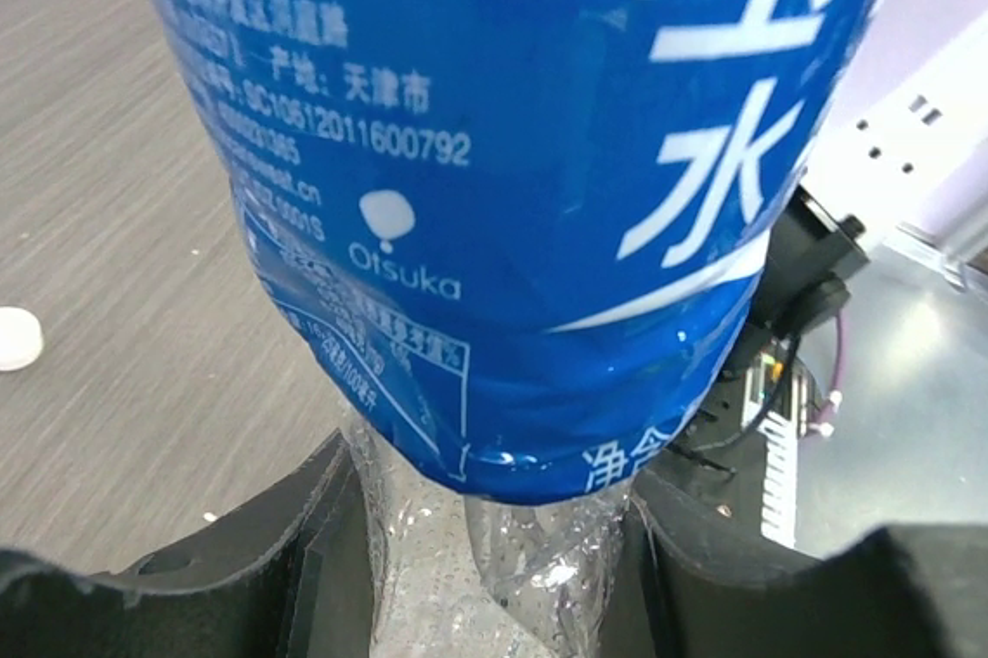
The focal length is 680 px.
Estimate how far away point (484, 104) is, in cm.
4.6
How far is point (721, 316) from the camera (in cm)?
6.8
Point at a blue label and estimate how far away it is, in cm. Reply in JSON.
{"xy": [513, 160], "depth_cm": 4.8}
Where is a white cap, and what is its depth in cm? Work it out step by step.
Pixel: (4, 340)
Endpoints: (3, 307), (3, 371)
Size in pixels = 371 - 307 = 64 px
Physical size ≈ 3.4 cm
Depth = focal length · physical size / size in pixels = 680 · 3.4 / 64 = 36.1 cm
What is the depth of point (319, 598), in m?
0.09
